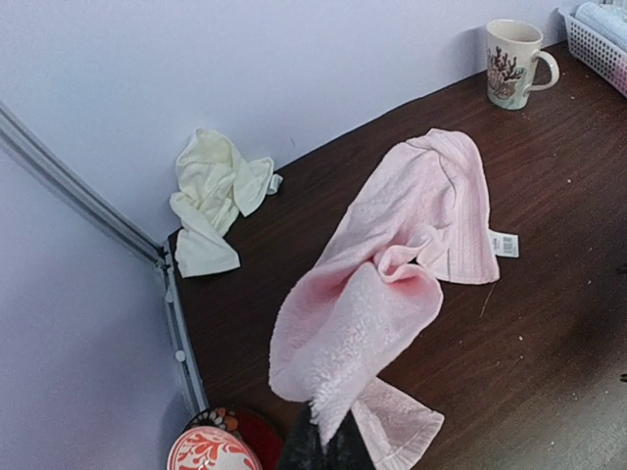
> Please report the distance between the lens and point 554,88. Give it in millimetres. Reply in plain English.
Looking through the camera, point 554,88 is about 476 mm away.
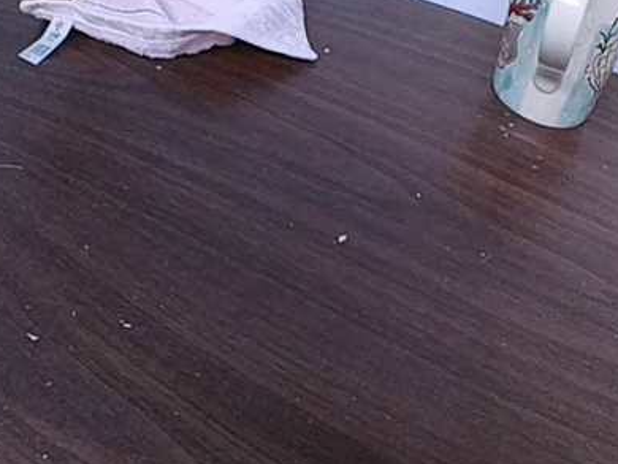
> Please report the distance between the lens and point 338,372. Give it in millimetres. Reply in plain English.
Looking through the camera, point 338,372 is about 222 mm away.
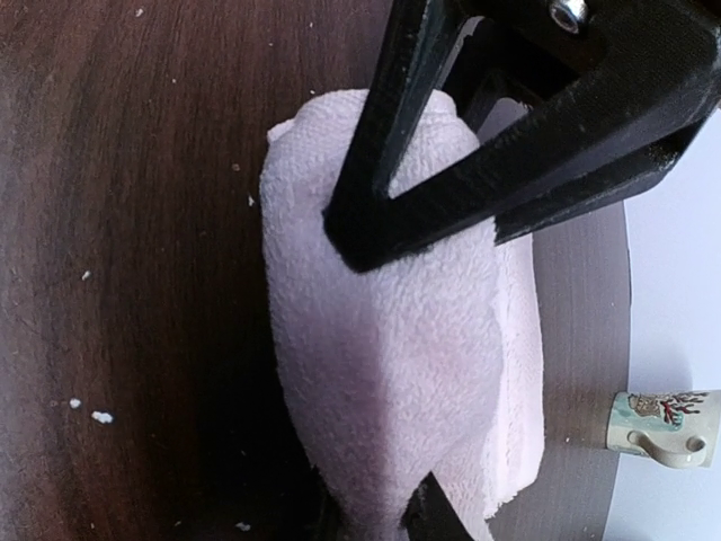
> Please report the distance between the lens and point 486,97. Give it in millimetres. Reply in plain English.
Looking through the camera, point 486,97 is about 99 mm away.
